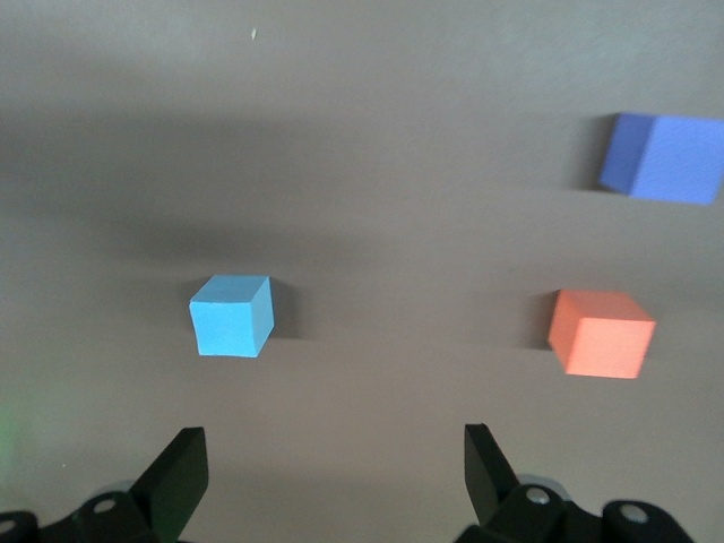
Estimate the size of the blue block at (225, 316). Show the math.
Actual size ≈ 8.4 cm
Opposite edges: (191, 316), (274, 316)
Apparent size = 274 - 191 = 83 px
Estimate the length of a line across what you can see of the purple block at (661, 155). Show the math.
Actual size ≈ 6.2 cm
Opposite edges: (659, 200), (664, 116)
Apparent size = √((664 - 659)² + (200 - 116)²) = 84 px
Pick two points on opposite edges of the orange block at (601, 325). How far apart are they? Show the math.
Actual size ≈ 8.2 cm
Opposite edges: (598, 375), (604, 291)
Apparent size = √((604 - 598)² + (375 - 291)²) = 84 px
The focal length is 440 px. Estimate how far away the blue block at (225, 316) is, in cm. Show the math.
Distance from the camera = focal length × actual size / apparent size = 440 × 8.4 / 83 = 44.5 cm
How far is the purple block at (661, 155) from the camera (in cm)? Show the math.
Distance from the camera = focal length × actual size / apparent size = 440 × 6.2 / 84 = 32.5 cm
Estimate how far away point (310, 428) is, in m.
0.532
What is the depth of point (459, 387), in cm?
48.8
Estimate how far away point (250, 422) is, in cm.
53.8
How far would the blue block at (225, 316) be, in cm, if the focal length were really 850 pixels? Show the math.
Distance from the camera = focal length × actual size / apparent size = 850 × 8.4 / 83 = 86.0 cm
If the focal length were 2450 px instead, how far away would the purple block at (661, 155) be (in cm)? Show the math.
Distance from the camera = focal length × actual size / apparent size = 2450 × 6.2 / 84 = 180.8 cm
